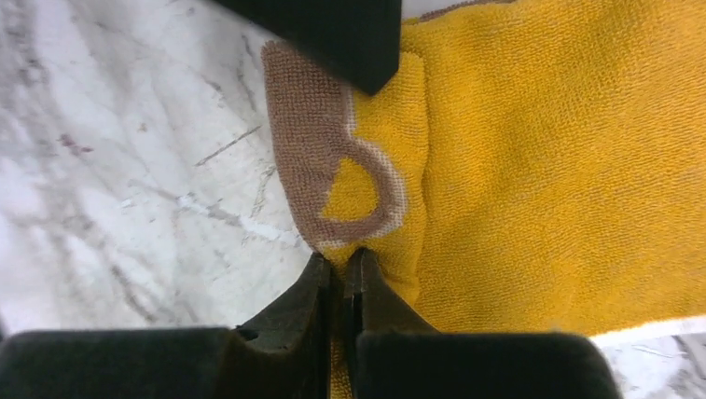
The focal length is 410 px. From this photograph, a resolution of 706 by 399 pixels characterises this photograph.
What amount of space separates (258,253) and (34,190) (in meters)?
0.103

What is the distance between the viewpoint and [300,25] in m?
0.085

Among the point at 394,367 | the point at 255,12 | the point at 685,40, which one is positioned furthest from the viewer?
the point at 685,40

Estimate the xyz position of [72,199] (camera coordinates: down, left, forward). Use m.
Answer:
(0.000, 0.122, 0.178)

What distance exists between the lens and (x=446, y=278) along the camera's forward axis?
149 mm

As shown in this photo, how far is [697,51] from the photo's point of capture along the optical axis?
126 mm

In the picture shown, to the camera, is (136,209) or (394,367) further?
(136,209)

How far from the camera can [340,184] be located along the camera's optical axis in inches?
5.21

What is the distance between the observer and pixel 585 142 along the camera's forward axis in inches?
5.22

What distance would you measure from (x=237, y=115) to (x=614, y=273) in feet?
0.510

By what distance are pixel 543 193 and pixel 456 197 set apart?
3.0 cm

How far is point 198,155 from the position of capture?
16.9 centimetres

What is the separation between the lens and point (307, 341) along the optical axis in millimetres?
67

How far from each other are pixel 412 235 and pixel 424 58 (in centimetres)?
6.0

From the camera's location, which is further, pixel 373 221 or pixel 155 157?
pixel 155 157

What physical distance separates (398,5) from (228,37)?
3.67 inches

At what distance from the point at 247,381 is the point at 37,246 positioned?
194 mm

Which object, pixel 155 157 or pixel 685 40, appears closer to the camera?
pixel 685 40

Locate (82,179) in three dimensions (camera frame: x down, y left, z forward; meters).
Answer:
(-0.009, 0.116, 0.176)

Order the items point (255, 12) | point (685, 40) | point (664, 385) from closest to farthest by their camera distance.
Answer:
point (255, 12)
point (685, 40)
point (664, 385)

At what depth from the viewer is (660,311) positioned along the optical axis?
148mm

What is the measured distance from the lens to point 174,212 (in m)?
0.173

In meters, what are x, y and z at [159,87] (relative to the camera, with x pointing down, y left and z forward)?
(-0.046, 0.079, 0.167)
